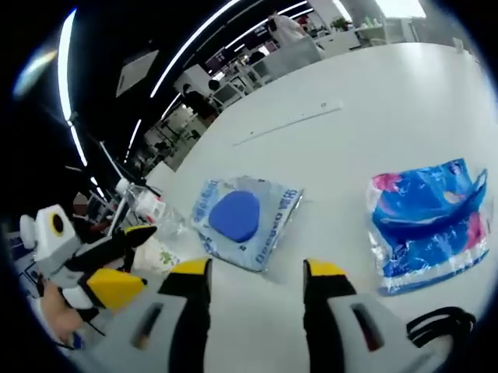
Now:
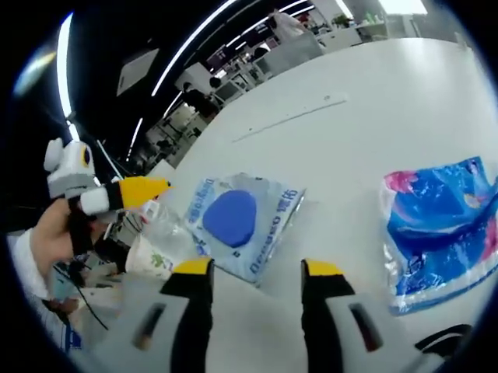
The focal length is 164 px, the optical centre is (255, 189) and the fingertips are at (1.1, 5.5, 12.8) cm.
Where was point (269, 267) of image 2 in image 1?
[274, 257]
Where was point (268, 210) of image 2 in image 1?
[270, 208]
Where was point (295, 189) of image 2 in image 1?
[295, 189]
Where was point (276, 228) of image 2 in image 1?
[278, 223]
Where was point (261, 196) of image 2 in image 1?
[263, 196]
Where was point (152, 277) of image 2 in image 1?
[159, 275]
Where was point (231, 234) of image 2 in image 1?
[236, 230]
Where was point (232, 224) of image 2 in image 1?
[236, 221]
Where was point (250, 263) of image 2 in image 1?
[255, 255]
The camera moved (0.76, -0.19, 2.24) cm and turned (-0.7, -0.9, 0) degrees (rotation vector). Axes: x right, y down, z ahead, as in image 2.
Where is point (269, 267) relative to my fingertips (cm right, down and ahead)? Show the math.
Match in image 1: (274, 257)
Lens distortion: too large to triangulate
Depth by eye ~ 14.5 cm
Right of the camera ~ 1.3 cm
Down from the camera ~ 7.6 cm
From the fingertips = (right, down, depth) - fingertips = (1.3, 7.6, 14.5) - (1.1, 5.5, 12.8) = (0.2, 2.1, 1.7) cm
Between the fingers? no
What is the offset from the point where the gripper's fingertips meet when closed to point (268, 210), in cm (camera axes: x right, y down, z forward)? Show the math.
Match in image 1: (270, 208)
Lens distortion: small
With the camera's turn undone = (270, 208) rotated by (0.7, 0.9, 0) degrees = (273, 206)
Disparity in x = 273 - 268 = 5 px, too small to triangulate
Depth by eye ~ 17.4 cm
Right of the camera = (x - centre x) * depth / focal length = (268 - 255) * 17.4 / 164 = 1.4 cm
Down from the camera = (y - centre y) * depth / focal length = (210 - 189) * 17.4 / 164 = 2.2 cm
From the fingertips = (right, down, depth) - fingertips = (1.4, 2.2, 17.4) - (1.1, 5.5, 12.8) = (0.3, -3.3, 4.6) cm
Between the fingers? no
